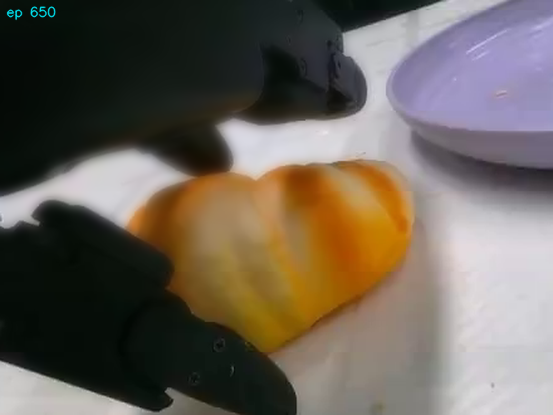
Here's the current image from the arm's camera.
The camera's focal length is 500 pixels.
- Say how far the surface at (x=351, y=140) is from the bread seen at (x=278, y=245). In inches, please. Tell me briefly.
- roughly 6.0 inches
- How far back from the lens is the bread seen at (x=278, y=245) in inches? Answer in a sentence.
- It's roughly 5.6 inches from the lens.
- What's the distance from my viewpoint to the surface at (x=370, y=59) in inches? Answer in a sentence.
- I'd say 16.0 inches.
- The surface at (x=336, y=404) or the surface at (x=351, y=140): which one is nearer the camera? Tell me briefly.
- The surface at (x=336, y=404), I think.
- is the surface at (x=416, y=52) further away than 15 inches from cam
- no
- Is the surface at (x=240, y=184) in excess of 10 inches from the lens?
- no
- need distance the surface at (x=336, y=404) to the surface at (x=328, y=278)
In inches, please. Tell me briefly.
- Approximately 1.4 inches.
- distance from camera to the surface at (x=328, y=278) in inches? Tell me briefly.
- Estimated at 5.8 inches.
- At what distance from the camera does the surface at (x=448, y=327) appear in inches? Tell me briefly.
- Roughly 5.4 inches from the viewpoint.
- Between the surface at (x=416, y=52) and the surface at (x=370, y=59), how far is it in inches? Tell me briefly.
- About 5.6 inches.
